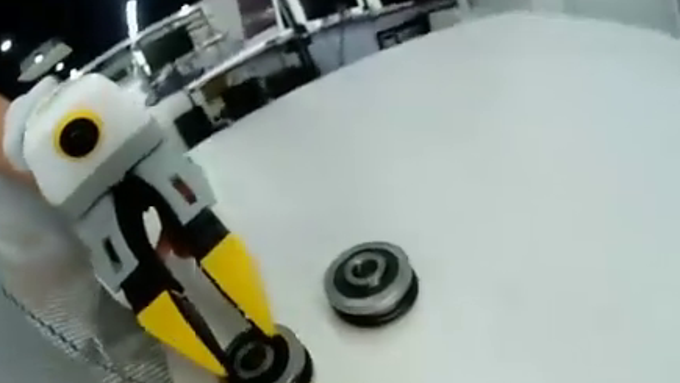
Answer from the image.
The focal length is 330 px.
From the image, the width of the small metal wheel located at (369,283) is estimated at 0.039 meters.
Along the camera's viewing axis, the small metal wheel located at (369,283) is 0.141 meters out.
